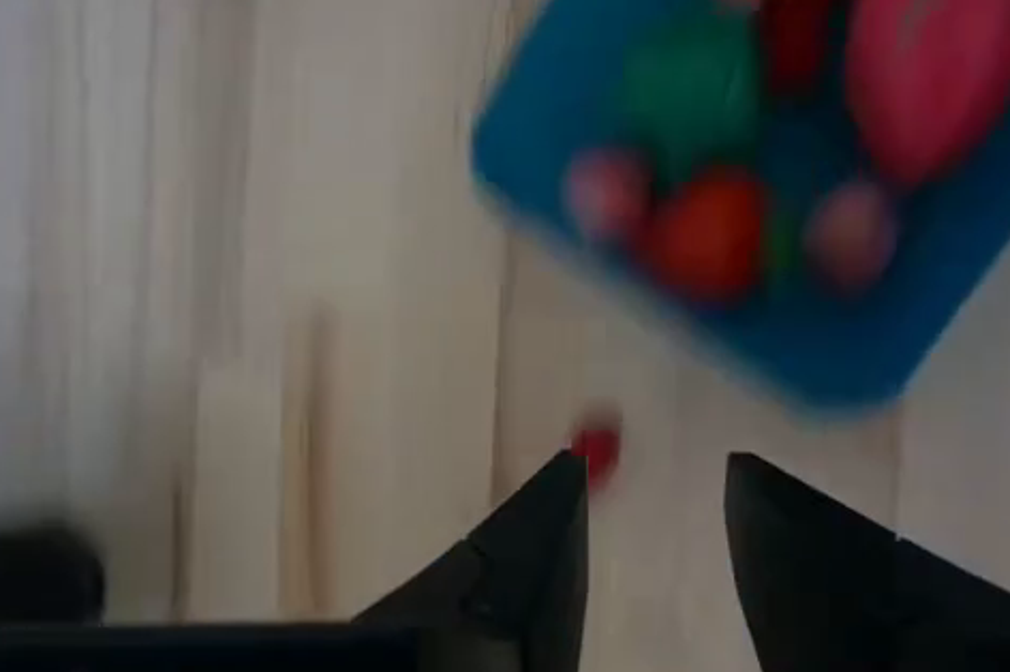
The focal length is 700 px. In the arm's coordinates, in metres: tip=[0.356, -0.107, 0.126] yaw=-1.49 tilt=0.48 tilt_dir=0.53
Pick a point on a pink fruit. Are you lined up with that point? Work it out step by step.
Pink fruit: at (852, 232)
Going straight down, the gripper lands at: (710, 456)
Gap right in the picture: about 0.044 m
Gap up in the picture: about 0.066 m
Picture right, in the arm's axes = (cos(yaw), sin(yaw)) = (cos(-1.49), sin(-1.49)) = (0.081, -0.997)
Picture up, in the arm's axes = (-sin(yaw), cos(yaw)) = (0.997, 0.081)
Move = gap right * picture right + gap up * picture up = 0.044 * (0.081, -0.997) + 0.066 * (0.997, 0.081) = (0.069, -0.039) m
Target = tip + move = (0.356, -0.107) + (0.069, -0.039) = (0.425, -0.146) m
Distance to move = sqrt(0.069^2 + (-0.039)^2) = 0.079 m
Lined up (within 0.02 m)? 0.079 >= 0.02, so no
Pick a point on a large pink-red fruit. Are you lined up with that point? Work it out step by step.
Large pink-red fruit: at (946, 31)
Going straight down, the gripper lands at: (710, 456)
Gap right in the picture: about 0.065 m
Gap up in the picture: about 0.109 m
Picture right, in the arm's axes = (cos(yaw), sin(yaw)) = (cos(-1.49), sin(-1.49)) = (0.081, -0.997)
Picture up, in the arm's axes = (-sin(yaw), cos(yaw)) = (0.997, 0.081)
Move = gap right * picture right + gap up * picture up = 0.065 * (0.081, -0.997) + 0.109 * (0.997, 0.081) = (0.114, -0.056) m
Target = tip + move = (0.356, -0.107) + (0.114, -0.056) = (0.470, -0.163) m
Distance to move = sqrt(0.114^2 + (-0.056)^2) = 0.127 m
Lined up (within 0.02 m)? 0.127 >= 0.02, so no
